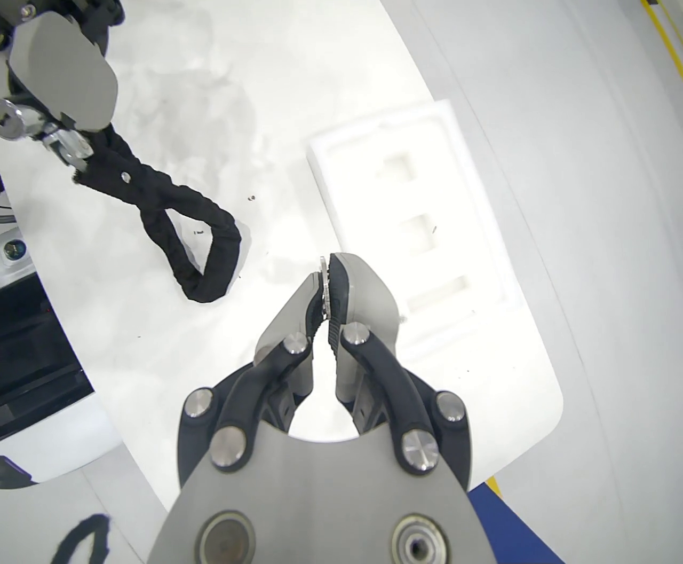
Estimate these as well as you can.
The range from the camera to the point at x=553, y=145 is 43.6 in.
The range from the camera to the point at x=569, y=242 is 43.3 in.
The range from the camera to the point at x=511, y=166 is 42.2 in.
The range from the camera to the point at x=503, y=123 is 42.3 in.
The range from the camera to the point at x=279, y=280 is 13.4 in.
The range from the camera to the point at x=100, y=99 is 5.2 in.
